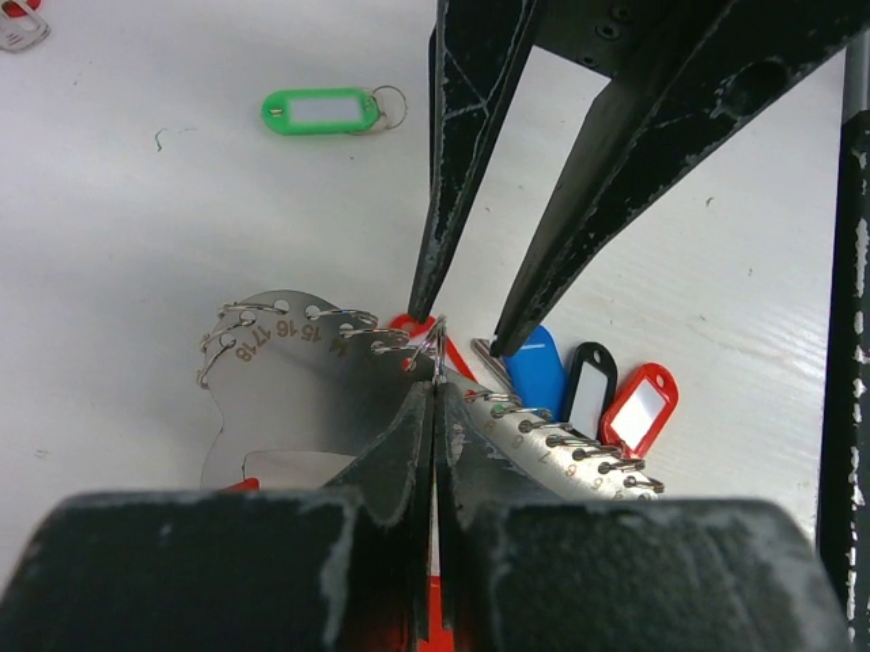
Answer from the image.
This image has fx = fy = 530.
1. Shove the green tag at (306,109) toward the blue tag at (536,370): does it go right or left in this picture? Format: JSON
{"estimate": "right"}
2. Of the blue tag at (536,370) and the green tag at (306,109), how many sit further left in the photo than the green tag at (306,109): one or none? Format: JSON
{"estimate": "none"}
